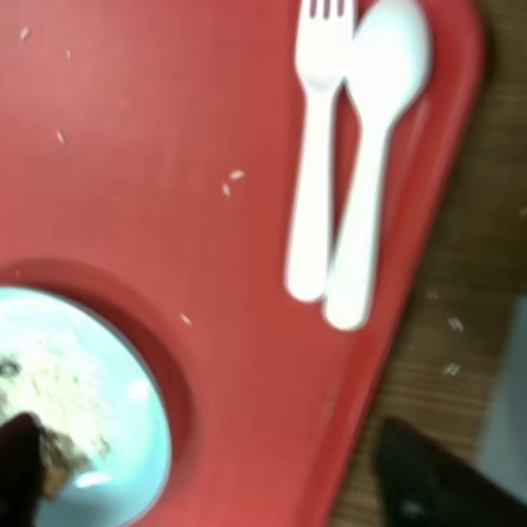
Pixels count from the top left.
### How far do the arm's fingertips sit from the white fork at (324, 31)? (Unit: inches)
7.4 inches

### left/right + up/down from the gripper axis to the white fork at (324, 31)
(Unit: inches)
2.0 inches to the right and 3.0 inches up

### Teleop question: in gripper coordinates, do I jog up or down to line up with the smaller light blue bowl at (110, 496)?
down

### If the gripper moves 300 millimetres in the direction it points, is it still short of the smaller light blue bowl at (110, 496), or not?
no

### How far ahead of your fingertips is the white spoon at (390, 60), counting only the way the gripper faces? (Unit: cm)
15.3 centimetres

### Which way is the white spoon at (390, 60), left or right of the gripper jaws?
right

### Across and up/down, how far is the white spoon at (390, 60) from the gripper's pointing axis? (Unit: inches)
3.1 inches to the right and 2.6 inches up

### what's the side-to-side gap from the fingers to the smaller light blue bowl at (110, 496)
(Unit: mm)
68 millimetres to the left

